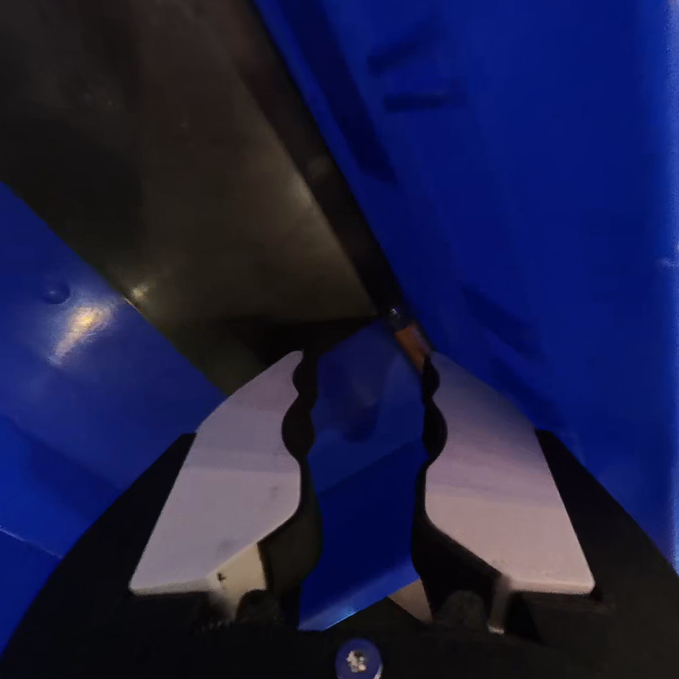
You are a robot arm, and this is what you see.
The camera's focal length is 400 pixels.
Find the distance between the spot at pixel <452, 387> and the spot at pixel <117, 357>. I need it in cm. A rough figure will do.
11 centimeters
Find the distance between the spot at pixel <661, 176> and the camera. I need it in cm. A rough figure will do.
4 centimeters
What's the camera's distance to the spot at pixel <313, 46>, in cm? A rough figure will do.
9 centimeters
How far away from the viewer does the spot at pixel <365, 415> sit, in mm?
169 millimeters
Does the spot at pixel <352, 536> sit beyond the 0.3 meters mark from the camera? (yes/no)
no
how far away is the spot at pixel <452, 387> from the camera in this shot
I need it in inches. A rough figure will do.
4 inches
